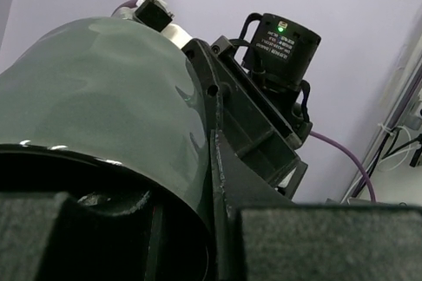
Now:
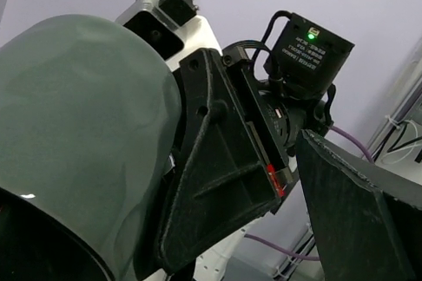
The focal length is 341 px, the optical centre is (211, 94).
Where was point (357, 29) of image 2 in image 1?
[340, 42]
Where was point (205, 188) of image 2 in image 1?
moved
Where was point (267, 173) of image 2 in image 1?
moved
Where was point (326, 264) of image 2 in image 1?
on the gripper
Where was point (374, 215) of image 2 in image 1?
on the gripper
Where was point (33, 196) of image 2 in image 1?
on the gripper
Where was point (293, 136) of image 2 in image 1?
hidden
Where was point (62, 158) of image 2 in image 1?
on the gripper
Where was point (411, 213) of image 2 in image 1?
on the gripper
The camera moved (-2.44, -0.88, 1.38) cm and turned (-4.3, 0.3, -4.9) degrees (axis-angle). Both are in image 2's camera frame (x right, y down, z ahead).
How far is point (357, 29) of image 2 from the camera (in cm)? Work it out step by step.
In image 1: (340, 42)
Lens distortion: small
Corrected for the turn = (340, 42) rotated by (4.3, -0.3, 4.9) degrees = (345, 27)
Disparity in x = 345 - 357 = -12 px
Pixels from centre = 345 - 211 = 134 px
Depth = (focal length * move right - pixels from centre * move ahead) / disparity = (341 * (-2.44) - 134 * 1.38) / (-12) = (-832.04 - 184.92) / (-12) = -1016.96 / (-12) = 84.7 cm
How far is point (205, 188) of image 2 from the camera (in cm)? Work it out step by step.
In image 1: it moved, so can't triangulate
Depth by eye ~ 16.6 cm
